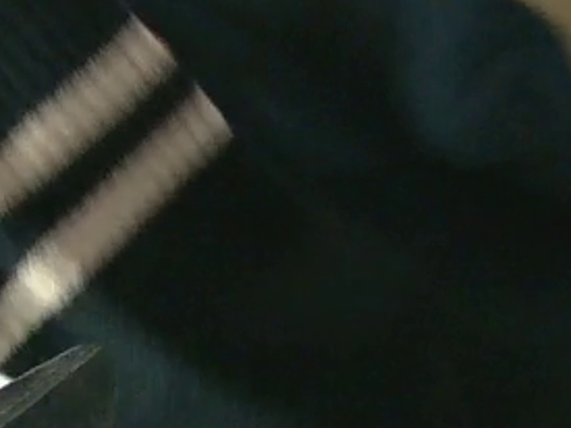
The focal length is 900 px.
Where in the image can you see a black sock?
[360, 269]

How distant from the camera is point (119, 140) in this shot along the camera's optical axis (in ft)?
0.733

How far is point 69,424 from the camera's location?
0.129m

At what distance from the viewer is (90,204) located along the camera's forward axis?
222mm

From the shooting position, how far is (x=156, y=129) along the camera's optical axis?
0.227 metres

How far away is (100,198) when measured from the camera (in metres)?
0.223

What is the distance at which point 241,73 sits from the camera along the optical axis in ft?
0.818

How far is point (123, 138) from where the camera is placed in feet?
0.736

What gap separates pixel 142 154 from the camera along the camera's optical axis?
226 millimetres

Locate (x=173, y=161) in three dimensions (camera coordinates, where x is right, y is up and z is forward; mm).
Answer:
(-27, 13, 229)
